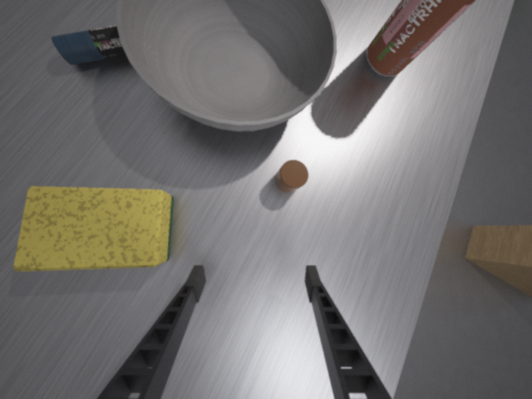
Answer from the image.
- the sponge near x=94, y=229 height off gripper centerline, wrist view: 1.7in up
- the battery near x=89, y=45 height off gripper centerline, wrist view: 7.0in up
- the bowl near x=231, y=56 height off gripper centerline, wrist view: 7.0in up
